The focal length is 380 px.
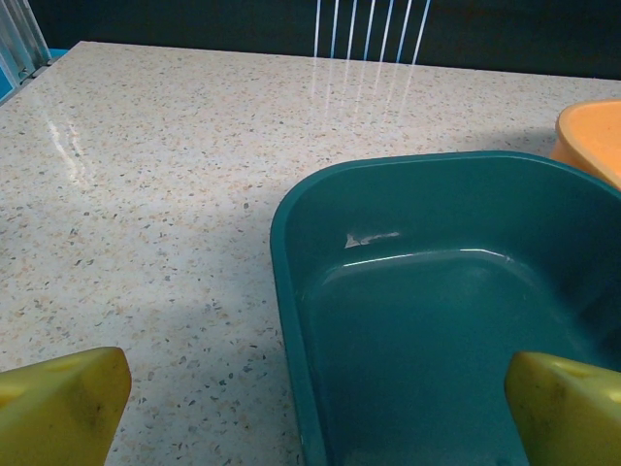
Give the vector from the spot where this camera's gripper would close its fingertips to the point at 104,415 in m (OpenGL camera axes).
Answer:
(-0.048, -0.007, 0.008)

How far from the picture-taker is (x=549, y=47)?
1.329ft

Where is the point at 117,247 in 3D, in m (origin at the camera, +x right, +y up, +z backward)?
(-0.111, -0.008, -0.216)

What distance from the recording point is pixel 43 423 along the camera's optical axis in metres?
0.07

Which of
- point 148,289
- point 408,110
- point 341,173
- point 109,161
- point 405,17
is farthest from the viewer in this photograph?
point 405,17

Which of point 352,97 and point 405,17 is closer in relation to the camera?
point 352,97

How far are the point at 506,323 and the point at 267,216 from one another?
0.485ft

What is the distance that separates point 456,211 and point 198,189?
163mm

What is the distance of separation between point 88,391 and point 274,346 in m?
0.11

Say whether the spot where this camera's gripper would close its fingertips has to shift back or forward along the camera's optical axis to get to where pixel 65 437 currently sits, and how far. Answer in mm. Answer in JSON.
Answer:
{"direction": "back", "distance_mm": 21}

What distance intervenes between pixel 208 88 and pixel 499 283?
295 mm

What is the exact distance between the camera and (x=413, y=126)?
32.6cm

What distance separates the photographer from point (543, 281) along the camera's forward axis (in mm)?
206

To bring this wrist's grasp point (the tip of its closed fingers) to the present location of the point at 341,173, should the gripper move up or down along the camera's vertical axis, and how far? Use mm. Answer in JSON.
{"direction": "up", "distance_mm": 61}

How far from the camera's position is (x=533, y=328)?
19.0 centimetres

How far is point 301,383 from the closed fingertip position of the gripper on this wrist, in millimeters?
13

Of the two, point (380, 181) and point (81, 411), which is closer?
point (81, 411)

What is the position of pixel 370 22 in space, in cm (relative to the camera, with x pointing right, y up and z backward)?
(6.3, 22.0, -39.3)

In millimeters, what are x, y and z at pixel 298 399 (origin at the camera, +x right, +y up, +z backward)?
(-3, -45, -101)

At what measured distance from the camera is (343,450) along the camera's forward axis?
14.8 cm

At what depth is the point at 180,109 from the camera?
324 millimetres

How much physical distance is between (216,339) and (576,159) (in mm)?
205

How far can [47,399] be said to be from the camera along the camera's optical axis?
0.222 feet

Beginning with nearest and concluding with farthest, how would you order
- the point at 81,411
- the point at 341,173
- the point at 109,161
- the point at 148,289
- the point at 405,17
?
the point at 81,411, the point at 341,173, the point at 148,289, the point at 109,161, the point at 405,17

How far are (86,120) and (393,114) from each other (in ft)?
0.85

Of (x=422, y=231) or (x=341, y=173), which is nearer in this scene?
(x=341, y=173)

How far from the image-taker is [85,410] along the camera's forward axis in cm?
7.9
